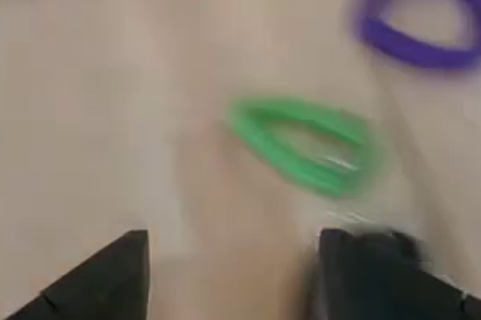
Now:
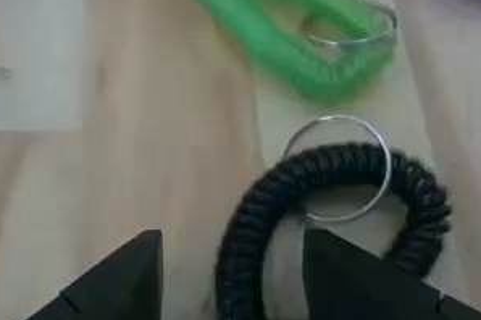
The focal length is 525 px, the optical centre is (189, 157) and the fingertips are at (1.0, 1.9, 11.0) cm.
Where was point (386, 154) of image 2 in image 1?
[393, 239]
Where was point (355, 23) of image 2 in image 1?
[355, 139]
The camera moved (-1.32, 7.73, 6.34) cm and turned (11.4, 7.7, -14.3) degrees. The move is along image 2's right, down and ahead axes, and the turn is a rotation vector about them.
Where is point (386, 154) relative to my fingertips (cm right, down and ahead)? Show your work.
Match in image 1: (393, 239)
Lens distortion: small
Corrected for the turn = (393, 239) rotated by (-11.4, -7.7, 14.3) degrees = (286, 386)
Shift in y = 386 − 154 = 232 px
Pixels from centre = 386 − 157 = 229 px
Depth = (focal length × move down − pixels from centre × move ahead) / shift = (525 × 7.73 − 229 × 6.34) / 232 = (4058.25 − 1451.86) / 232 = 2606.39 / 232 = 11.2 cm
Right of the camera = (x − centre x) × depth / focal length = (386 − 189) × 11.2 / 525 = 4.2 cm
Down from the camera = (y − centre y) × depth / focal length = (154 − 157) × 11.2 / 525 = -0.1 cm
Offset = (right, down, depth) − fingertips = (4.2, -0.1, 11.2) − (1.0, 1.9, 11.0) = (3.2, -2.0, 0.2) cm
Between the fingers? maybe
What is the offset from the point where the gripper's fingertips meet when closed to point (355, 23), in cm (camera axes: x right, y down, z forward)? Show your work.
Match in image 1: (355, 139)
Lens distortion: small
Corrected for the turn = (355, 139) rotated by (-11.4, -7.7, 14.3) degrees = (269, 275)
Shift in y = 275 − 23 = 252 px
Pixels from centre = 275 − 157 = 118 px
Depth = (focal length × move down − pixels from centre × move ahead) / shift = (525 × 7.73 − 118 × 6.34) / 252 = (4058.25 − 748.12) / 252 = 3310.13 / 252 = 13.1 cm
Right of the camera = (x − centre x) × depth / focal length = (355 − 189) × 13.1 / 525 = 4.1 cm
Down from the camera = (y − centre y) × depth / focal length = (23 − 157) × 13.1 / 525 = -3.3 cm
Offset = (right, down, depth) − fingertips = (4.1, -3.3, 13.1) − (1.0, 1.9, 11.0) = (3.1, -5.2, 2.1) cm
Between the fingers? no
